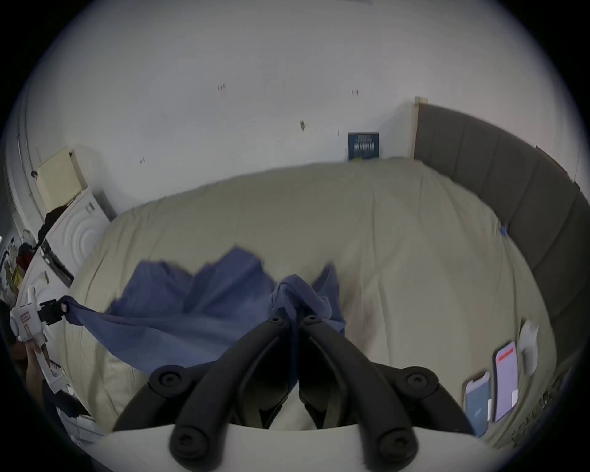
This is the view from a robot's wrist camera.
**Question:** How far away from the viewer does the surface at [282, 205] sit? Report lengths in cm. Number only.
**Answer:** 52.6

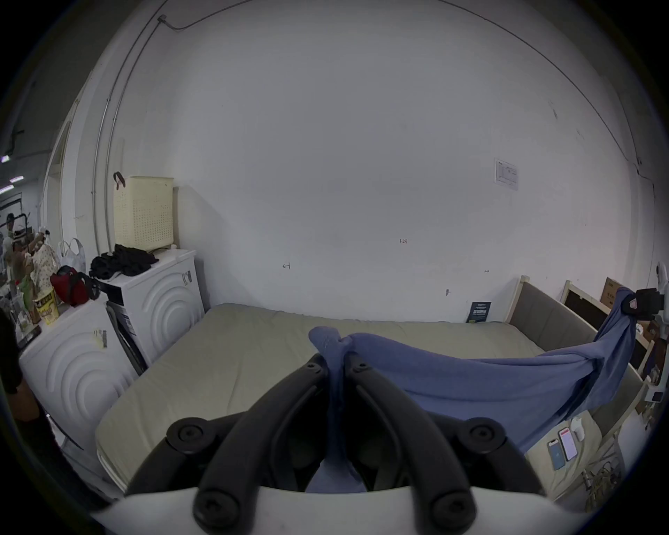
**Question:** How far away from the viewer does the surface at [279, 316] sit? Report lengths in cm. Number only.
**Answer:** 108.6

